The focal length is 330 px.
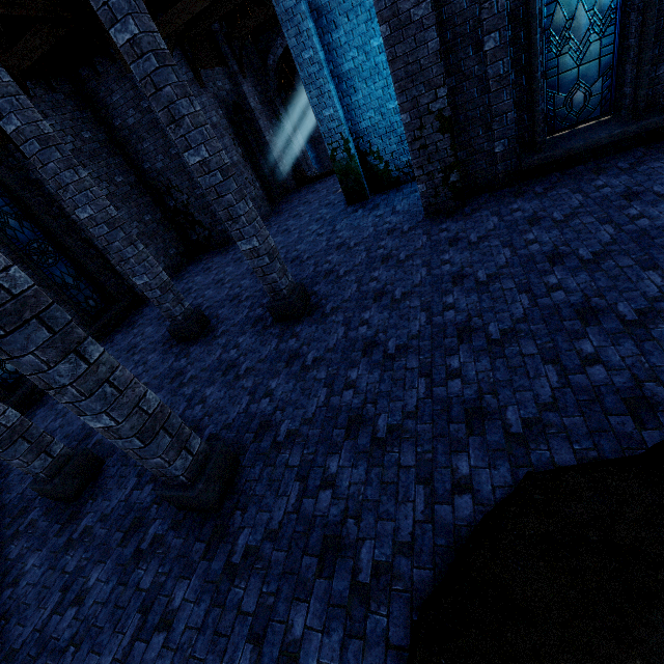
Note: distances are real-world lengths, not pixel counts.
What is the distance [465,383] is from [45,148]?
26.7 feet

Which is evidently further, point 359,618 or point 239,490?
point 239,490

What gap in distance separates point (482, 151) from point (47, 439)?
10309 mm

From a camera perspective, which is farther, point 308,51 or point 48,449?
point 308,51

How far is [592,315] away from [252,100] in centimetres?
1745

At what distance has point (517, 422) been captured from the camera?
3.59 metres

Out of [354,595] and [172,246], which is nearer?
[354,595]

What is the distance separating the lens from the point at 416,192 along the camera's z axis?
34.2 feet

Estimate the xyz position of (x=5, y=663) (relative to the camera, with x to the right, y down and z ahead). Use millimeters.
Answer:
(-3707, 3766, 3771)

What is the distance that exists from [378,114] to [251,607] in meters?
11.9

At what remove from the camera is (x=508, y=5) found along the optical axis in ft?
20.3

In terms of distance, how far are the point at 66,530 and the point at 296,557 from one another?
13.2 ft

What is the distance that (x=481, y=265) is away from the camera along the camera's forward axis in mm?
6066

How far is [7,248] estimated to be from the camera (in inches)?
366

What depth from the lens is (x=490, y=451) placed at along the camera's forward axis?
3471mm

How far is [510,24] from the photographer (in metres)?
6.34

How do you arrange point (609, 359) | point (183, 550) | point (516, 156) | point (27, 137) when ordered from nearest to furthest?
point (609, 359), point (183, 550), point (27, 137), point (516, 156)

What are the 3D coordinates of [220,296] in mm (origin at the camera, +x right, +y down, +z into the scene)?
(-3396, -1090, 10109)

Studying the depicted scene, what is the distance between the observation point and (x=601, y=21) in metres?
6.33

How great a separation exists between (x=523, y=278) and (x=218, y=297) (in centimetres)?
810

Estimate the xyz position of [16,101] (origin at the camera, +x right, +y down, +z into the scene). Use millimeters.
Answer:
(-5423, -3963, 5699)

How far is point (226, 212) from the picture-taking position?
5.98 m

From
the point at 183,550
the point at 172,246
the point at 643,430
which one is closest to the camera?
the point at 643,430
